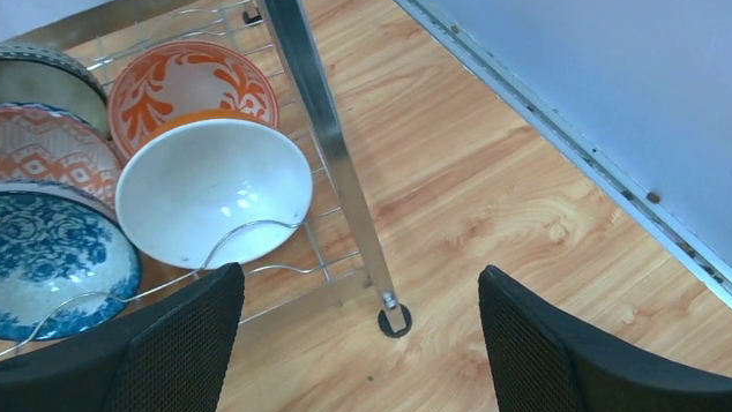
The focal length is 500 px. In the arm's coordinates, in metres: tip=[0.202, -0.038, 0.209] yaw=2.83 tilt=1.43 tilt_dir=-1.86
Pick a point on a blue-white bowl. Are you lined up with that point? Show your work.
Blue-white bowl: pixel (10, 251)
Where the gripper would land if lowered vertically: (415, 407)
Error right in the image ≈ -0.254 m
Error up in the image ≈ 0.084 m
Image right, in the arm's axes = (cos(yaw), sin(yaw)) = (cos(2.83), sin(2.83)) = (-0.952, 0.307)
Image up, in the arm's axes = (-sin(yaw), cos(yaw)) = (-0.307, -0.952)
Move = error right · image right + error up · image up = -0.254 · (-0.952, 0.307) + 0.084 · (-0.307, -0.952) = (0.216, -0.158) m
New position = tip + move = (0.202, -0.038) + (0.216, -0.158) = (0.418, -0.196) m
Distance to move = √(0.216² + (-0.158)²) = 0.268 m
Lined up (within 0.02 m)? 0.268 ≥ 0.02, so no
